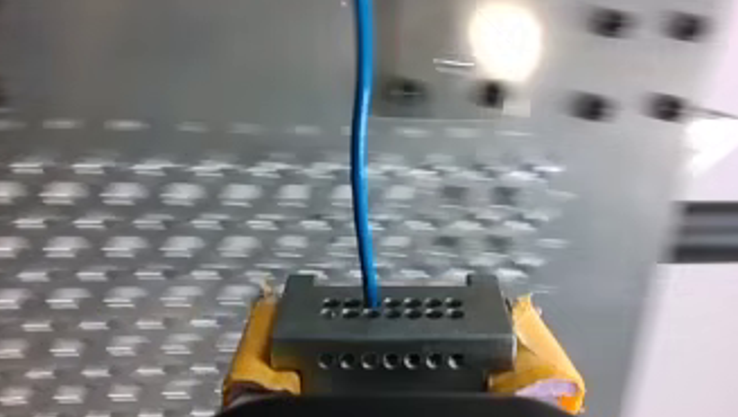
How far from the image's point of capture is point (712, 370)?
33.5cm

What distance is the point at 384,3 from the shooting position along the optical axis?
230 millimetres

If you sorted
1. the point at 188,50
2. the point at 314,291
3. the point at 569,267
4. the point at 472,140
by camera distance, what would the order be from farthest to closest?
the point at 569,267
the point at 472,140
the point at 188,50
the point at 314,291

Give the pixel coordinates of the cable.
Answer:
(362,149)

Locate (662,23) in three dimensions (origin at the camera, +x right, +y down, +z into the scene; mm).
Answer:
(106, -67, 246)

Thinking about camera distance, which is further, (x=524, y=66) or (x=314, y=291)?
(x=524, y=66)

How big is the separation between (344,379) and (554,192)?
6.65 inches

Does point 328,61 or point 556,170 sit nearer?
point 328,61

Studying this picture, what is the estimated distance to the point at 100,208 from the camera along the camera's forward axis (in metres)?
0.241

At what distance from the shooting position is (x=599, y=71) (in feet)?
0.816

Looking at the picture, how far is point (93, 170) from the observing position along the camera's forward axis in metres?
0.237

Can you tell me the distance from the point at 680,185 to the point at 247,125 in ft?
0.554

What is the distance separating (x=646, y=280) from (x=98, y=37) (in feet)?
0.741

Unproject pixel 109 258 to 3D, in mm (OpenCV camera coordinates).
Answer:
(-93, 18, 247)

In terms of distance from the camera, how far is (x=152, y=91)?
9.11 inches

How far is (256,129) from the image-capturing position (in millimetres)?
239

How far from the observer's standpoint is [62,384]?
0.848 ft

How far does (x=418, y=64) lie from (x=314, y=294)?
0.134 meters
